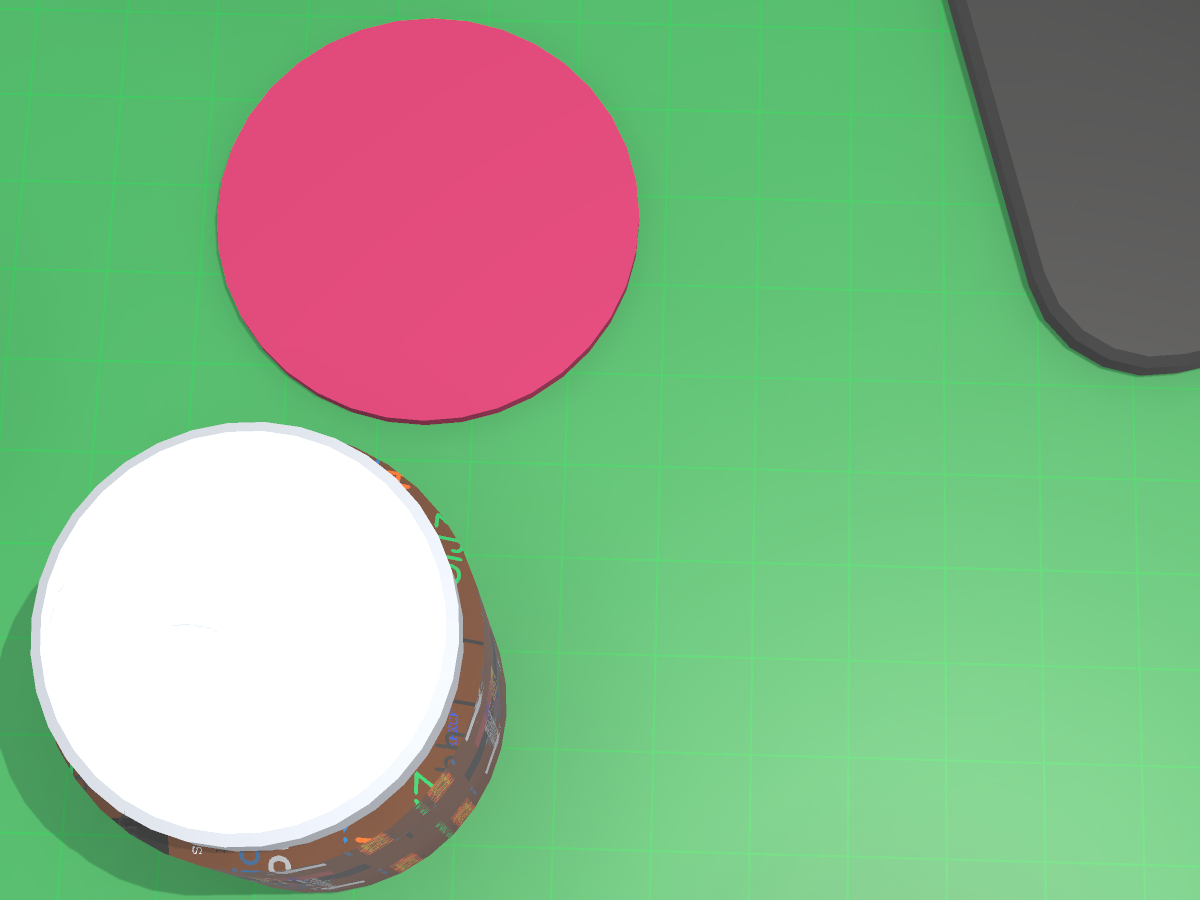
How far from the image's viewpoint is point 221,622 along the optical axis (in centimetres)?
37.4

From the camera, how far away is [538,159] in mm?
502

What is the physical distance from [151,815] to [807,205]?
21.0 centimetres

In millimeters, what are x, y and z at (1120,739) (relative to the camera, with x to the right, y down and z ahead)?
(106, 59, 478)

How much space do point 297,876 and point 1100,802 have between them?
0.170 m

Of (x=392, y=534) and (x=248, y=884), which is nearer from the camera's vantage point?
(x=392, y=534)

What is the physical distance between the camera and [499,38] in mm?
509

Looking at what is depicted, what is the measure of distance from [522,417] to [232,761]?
0.470 ft

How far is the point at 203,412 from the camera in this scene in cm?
49.5

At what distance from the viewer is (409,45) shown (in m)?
0.509

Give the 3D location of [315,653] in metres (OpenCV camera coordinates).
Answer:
(-0.045, 0.032, 0.373)

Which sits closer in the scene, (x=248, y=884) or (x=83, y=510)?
(x=83, y=510)

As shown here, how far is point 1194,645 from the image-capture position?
482mm

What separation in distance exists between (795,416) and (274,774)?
0.545ft

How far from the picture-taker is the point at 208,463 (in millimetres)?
380

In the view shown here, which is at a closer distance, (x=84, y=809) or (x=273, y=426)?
(x=273, y=426)

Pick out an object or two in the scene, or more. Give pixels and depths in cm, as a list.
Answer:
- jar (269, 659): 37.2 cm

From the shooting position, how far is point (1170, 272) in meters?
0.490
